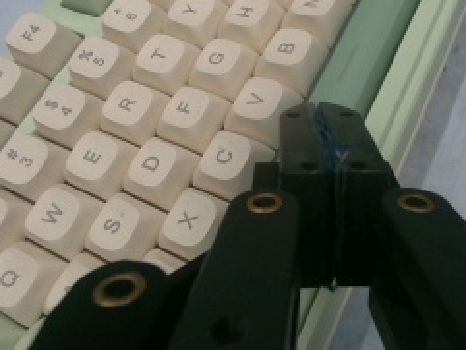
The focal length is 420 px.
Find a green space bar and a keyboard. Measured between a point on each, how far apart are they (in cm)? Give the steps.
Green space bar: at (358, 66), depth ~ 12.1 cm
Keyboard: at (82, 173), depth ~ 11.8 cm
Difference across the image ~ 8.4 cm
Depth difference = 12.1 - 11.8 = 0.3 cm
Straight-line distance = sqrt(difference across the image**2 + depth difference**2) = sqrt(8.4**2 + 0.3**2) = 8.4 cm
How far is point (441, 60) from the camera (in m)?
0.135
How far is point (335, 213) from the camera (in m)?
0.088
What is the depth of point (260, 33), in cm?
12.9
